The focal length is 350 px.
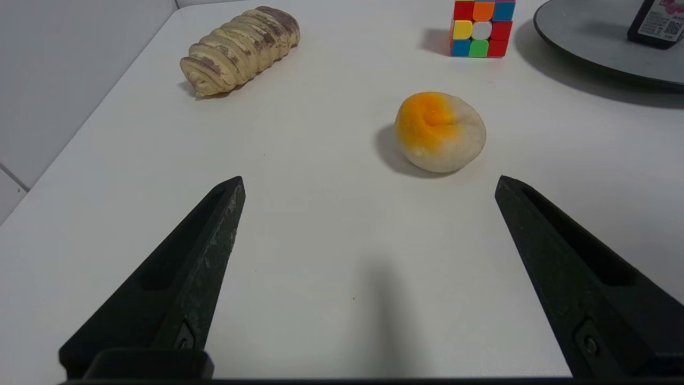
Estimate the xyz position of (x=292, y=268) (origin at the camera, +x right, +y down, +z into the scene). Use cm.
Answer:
(-2.7, 4.7, 20.6)

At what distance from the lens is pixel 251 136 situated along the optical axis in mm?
296

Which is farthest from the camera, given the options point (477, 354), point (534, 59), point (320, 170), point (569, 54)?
point (534, 59)

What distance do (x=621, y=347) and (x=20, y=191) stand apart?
360 millimetres

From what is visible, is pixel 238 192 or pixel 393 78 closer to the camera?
pixel 238 192

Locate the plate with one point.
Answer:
(582, 32)

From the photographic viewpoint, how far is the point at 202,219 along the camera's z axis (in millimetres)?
97

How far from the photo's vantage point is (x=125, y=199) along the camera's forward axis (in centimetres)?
25.6

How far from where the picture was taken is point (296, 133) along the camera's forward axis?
11.54 inches

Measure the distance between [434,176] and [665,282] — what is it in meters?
0.138

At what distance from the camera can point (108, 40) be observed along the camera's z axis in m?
0.376

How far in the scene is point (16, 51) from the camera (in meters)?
0.272

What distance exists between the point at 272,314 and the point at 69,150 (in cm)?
25.5

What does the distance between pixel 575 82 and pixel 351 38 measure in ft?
0.786

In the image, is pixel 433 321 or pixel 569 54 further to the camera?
pixel 569 54

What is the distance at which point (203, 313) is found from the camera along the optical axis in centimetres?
8.5

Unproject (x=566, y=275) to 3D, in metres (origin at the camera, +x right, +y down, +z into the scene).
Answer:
(0.056, 0.021, 0.084)

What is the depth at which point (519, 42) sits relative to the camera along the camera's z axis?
1.241 ft
